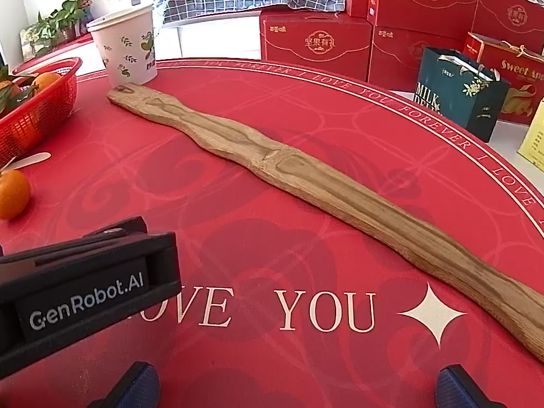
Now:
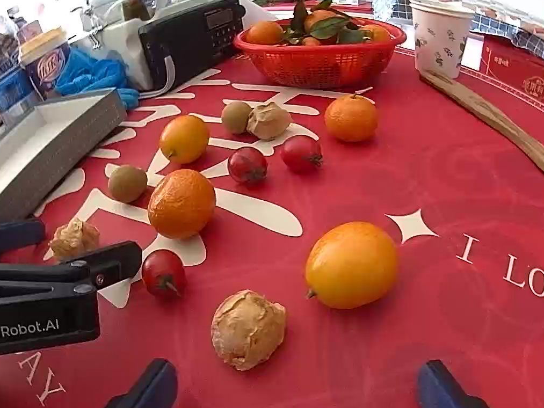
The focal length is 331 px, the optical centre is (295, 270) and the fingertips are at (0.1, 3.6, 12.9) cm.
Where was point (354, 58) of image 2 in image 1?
[26, 118]
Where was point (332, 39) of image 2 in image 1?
[5, 111]
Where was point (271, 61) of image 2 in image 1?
out of view
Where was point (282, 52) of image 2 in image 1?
out of view
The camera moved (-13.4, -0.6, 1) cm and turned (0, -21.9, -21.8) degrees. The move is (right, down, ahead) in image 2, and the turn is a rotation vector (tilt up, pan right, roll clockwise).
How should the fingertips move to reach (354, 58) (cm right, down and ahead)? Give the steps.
Same point in image 1: (26, 118)
Lens distortion: too large to triangulate
Depth: about 23.6 cm
Right of the camera: about 5.0 cm
Down from the camera: about -18.0 cm
From the fingertips = (right, down, depth) - fingertips = (5.0, -18.0, 23.6) - (0.1, 3.6, 12.9) = (4.9, -21.6, 10.7) cm
If I closed now, would that point be between the fingertips? no
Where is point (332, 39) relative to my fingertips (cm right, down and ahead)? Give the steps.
Same point in image 1: (5, 111)
Lens distortion: too large to triangulate
Depth: about 24.1 cm
Right of the camera: about 3.2 cm
Down from the camera: about -20.5 cm
From the fingertips = (right, down, depth) - fingertips = (3.2, -20.5, 24.1) - (0.1, 3.6, 12.9) = (3.1, -24.1, 11.2) cm
If I closed now, would that point be between the fingertips? no
